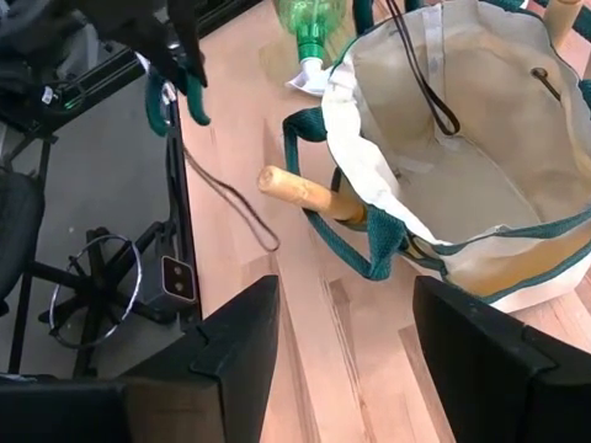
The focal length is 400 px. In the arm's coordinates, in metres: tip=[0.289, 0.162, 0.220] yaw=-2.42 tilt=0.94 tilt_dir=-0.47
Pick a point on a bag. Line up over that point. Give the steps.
Bag: pixel (489, 197)
Going straight down, the gripper lands at: (472, 379)
Gap right in the picture ≈ 0.038 m
Gap up in the picture ≈ 0.146 m
Picture right, in the arm's axes = (cos(yaw), sin(yaw)) = (cos(-2.42), sin(-2.42)) = (-0.751, -0.661)
Picture up, in the arm's axes = (-sin(yaw), cos(yaw)) = (0.661, -0.751)
Move = gap right × picture right + gap up × picture up = 0.038 × (-0.751, -0.661) + 0.146 × (0.661, -0.751) = (0.068, -0.135) m
New position = tip + move = (0.289, 0.162) + (0.068, -0.135) = (0.357, 0.027) m
Length of the move = √(0.068² + (-0.135)²) = 0.151 m
Lined up before the move (within 0.02 m)? 0.151 ≥ 0.02, so no
